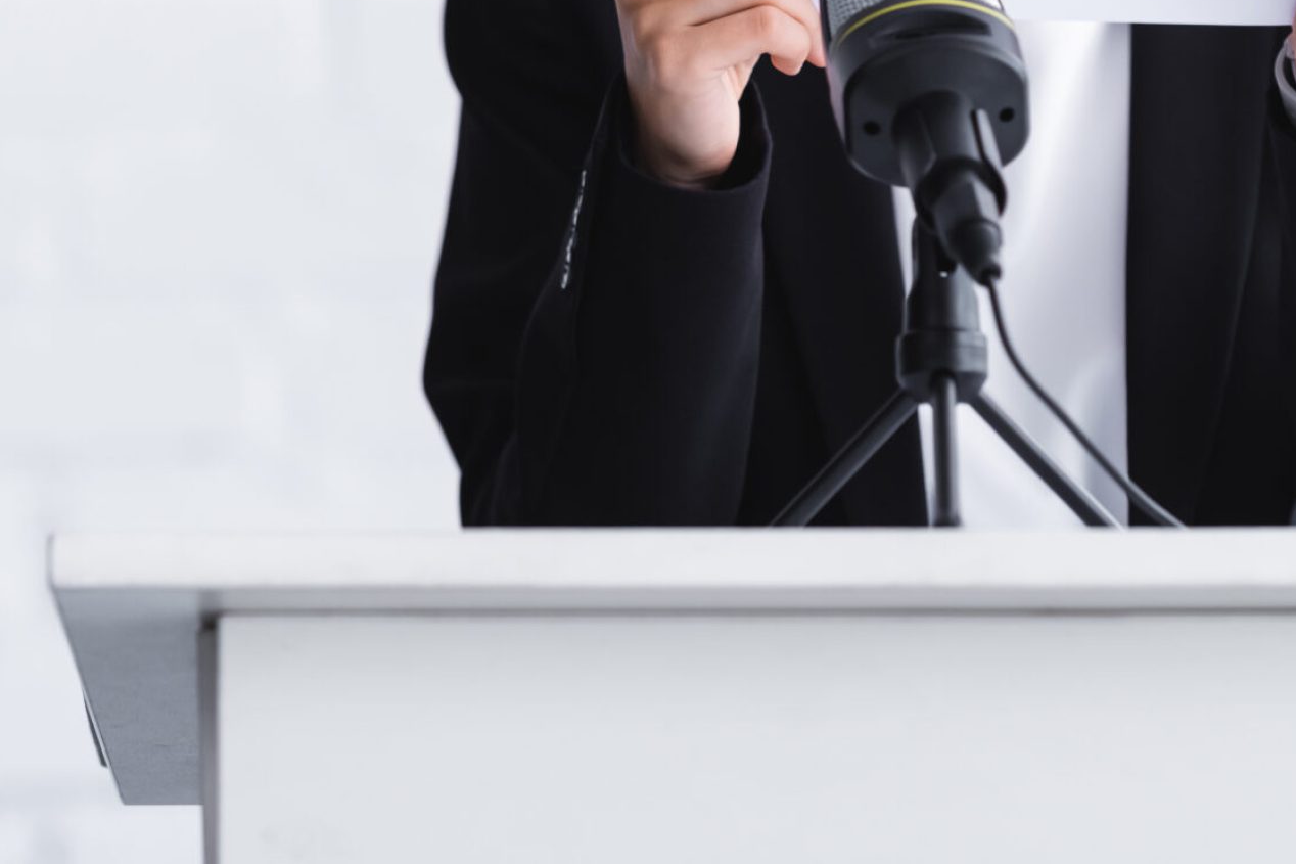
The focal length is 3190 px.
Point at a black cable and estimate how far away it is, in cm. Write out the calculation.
Pixel: (1070, 424)
Edge pixels: (984, 286), (1162, 526)
Apparent size = sqrt((1162 - 984)**2 + (526 - 286)**2) = 299 px
Actual size ~ 9.0 cm
Depth = focal length * actual size / apparent size = 3190 * 9.0 / 299 = 96.0 cm
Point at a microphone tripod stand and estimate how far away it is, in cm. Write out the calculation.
Pixel: (938, 385)
Edge pixels: (917, 220), (944, 527)
Apparent size = sqrt((944 - 917)**2 + (527 - 220)**2) = 308 px
Actual size ~ 8.6 cm
Depth = focal length * actual size / apparent size = 3190 * 8.6 / 308 = 89.1 cm
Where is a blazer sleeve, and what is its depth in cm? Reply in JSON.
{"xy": [582, 277], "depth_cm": 123.1}
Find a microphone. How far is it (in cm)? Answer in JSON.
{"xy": [928, 81], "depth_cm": 88.1}
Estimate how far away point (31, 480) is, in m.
1.678
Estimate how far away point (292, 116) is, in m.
1.694
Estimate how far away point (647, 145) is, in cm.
122.6
